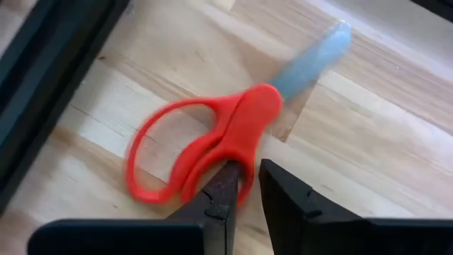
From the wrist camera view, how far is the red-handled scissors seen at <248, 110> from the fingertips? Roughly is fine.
roughly 31 millimeters
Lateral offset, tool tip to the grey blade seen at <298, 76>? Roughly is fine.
right by 22 millimeters
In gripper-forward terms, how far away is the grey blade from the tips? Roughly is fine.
roughly 11 millimeters
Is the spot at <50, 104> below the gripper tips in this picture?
no
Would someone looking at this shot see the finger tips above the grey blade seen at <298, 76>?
no
